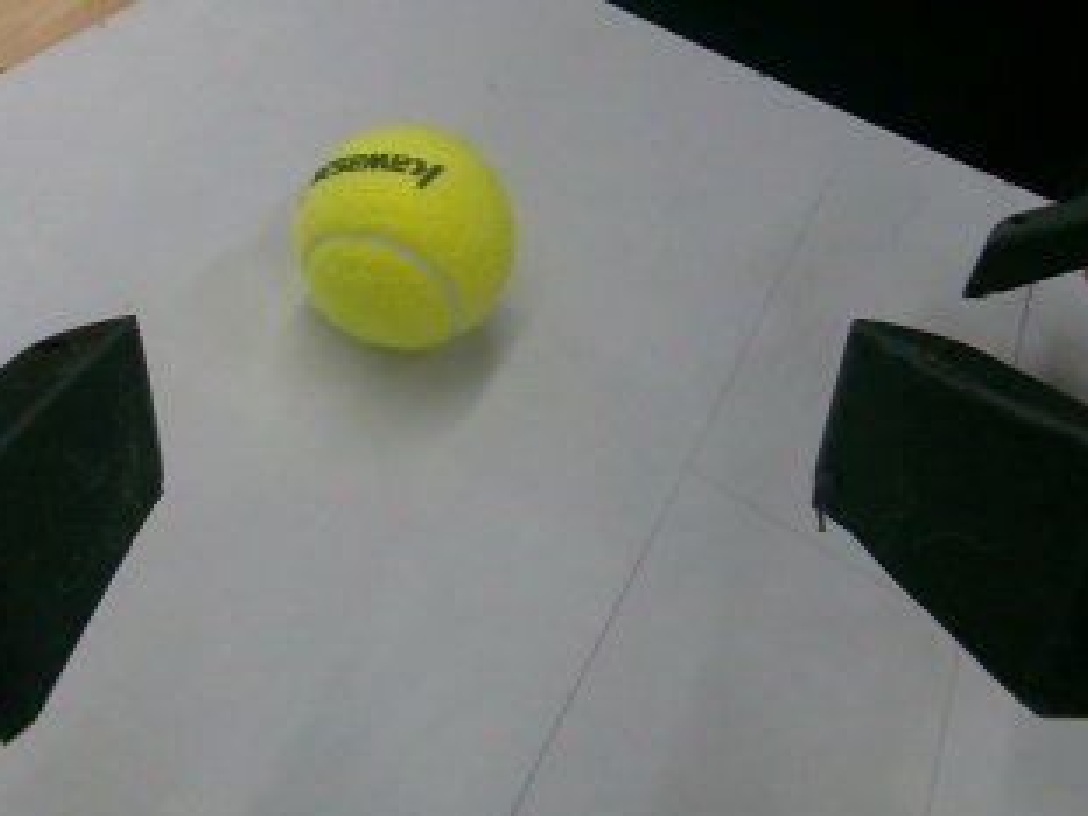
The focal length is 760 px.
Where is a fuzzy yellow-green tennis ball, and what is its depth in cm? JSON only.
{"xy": [407, 211], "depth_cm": 20.1}
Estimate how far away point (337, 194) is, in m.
0.206
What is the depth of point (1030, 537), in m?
0.067
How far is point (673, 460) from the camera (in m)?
0.244
